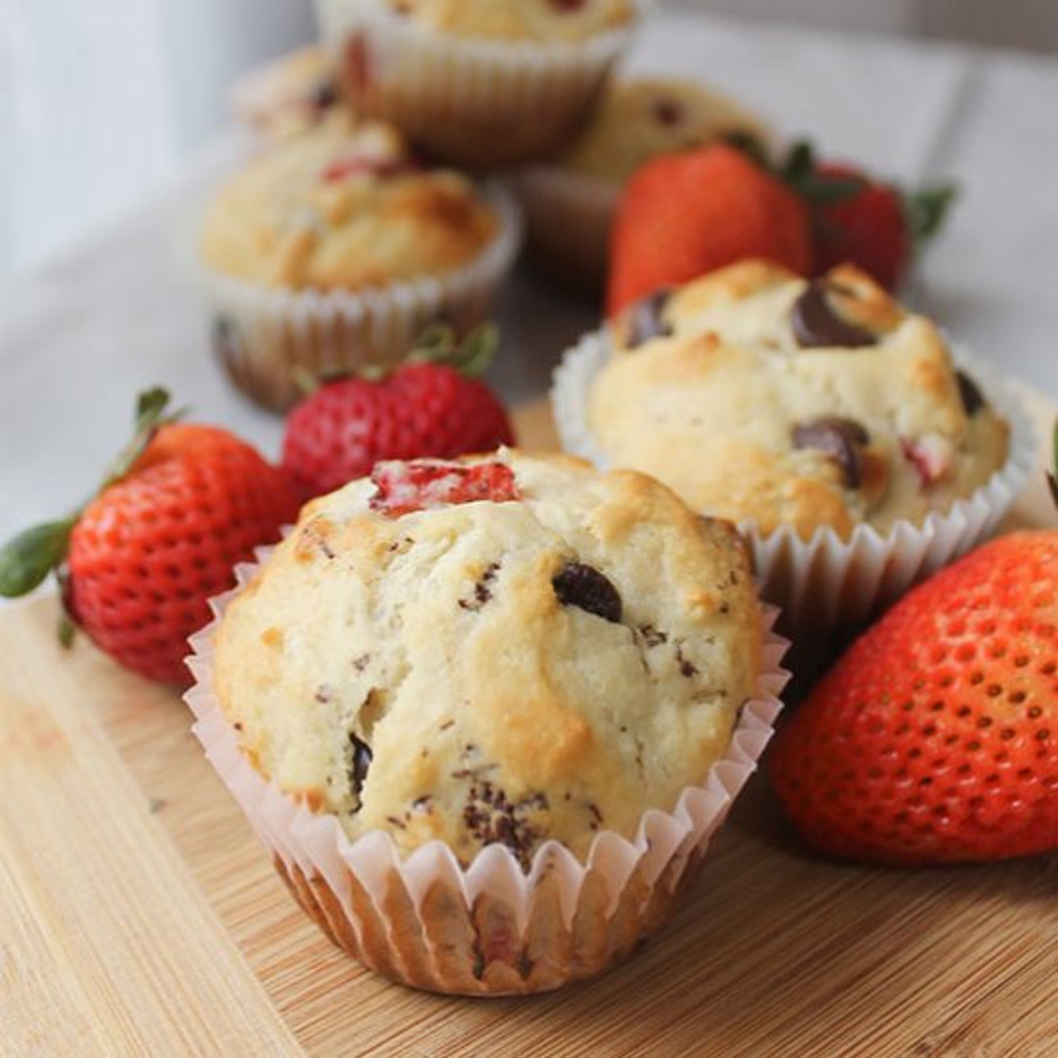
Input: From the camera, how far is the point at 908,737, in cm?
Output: Around 28.8 centimetres.
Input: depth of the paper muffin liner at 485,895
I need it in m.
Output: Looks like 0.266 metres.
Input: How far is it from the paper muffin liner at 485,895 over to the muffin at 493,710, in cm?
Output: approx 2.2 centimetres
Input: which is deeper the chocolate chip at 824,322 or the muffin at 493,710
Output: Probably the chocolate chip.
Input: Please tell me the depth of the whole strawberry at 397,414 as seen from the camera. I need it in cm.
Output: Roughly 33.7 centimetres from the viewpoint.
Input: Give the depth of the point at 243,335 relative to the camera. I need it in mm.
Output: The camera is 440 millimetres from the point at 243,335.
